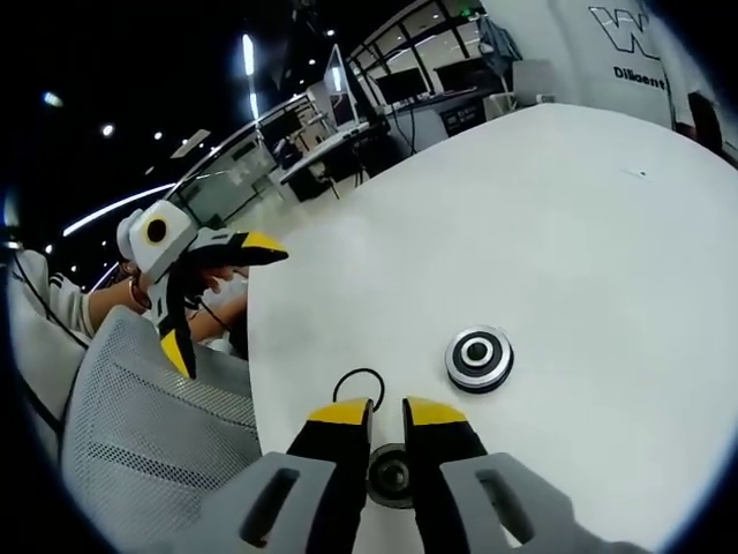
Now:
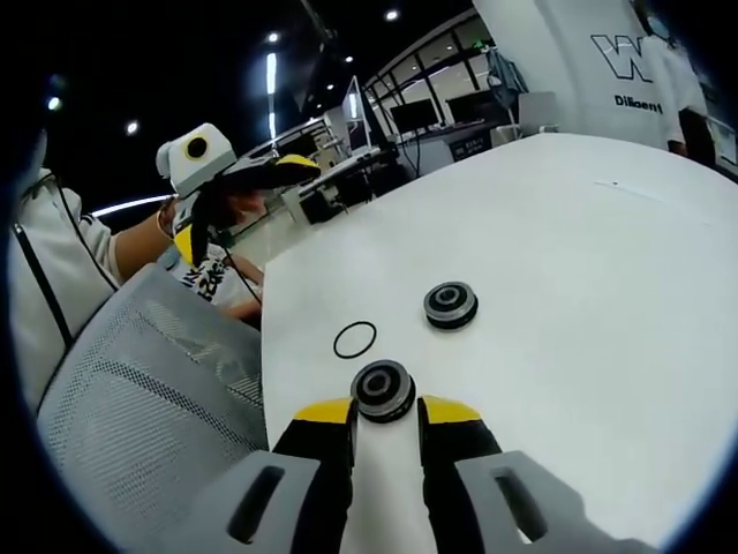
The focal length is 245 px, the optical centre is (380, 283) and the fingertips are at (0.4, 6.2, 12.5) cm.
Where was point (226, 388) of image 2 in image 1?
[217, 419]
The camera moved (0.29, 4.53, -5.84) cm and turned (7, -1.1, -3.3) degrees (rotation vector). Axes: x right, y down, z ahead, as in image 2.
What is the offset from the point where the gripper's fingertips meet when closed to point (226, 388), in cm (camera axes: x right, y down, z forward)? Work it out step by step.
Match in image 1: (217, 419)
Lens distortion: too large to triangulate
Depth by eye ≈ 20.3 cm
Right of the camera ≈ -16.2 cm
Down from the camera ≈ 11.0 cm
Offset = (right, down, depth) − fingertips = (-16.2, 11.0, 20.3) − (0.4, 6.2, 12.5) = (-16.6, 4.8, 7.8) cm
Between the fingers? no
